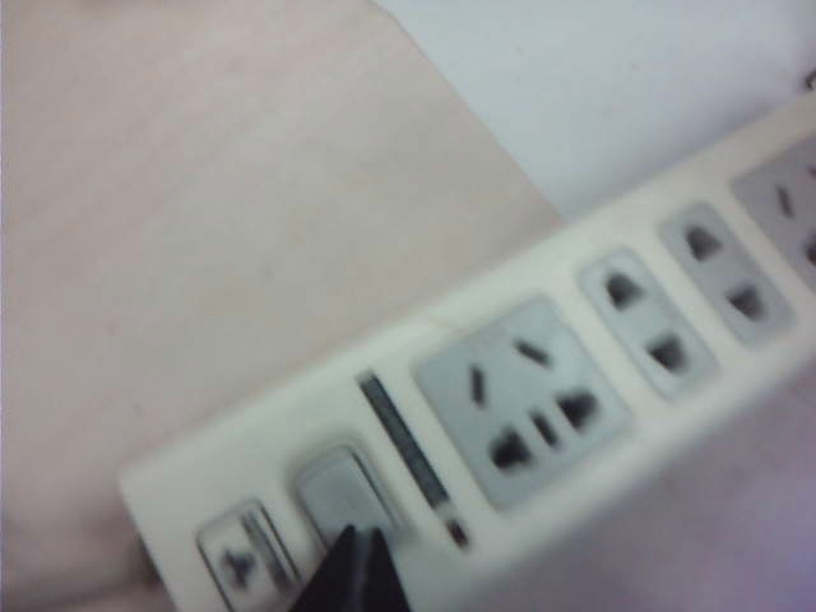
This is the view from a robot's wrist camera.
Along the line the hand is pointing, how far ahead of the fingertips does the button at pixel (x=341, y=492) lie? In m, please. 0.006 m
I'm trying to aim at the button at pixel (x=341, y=492) — tell me the sideways and up/down shift. In m, please. 0.004 m to the left and 0.004 m up
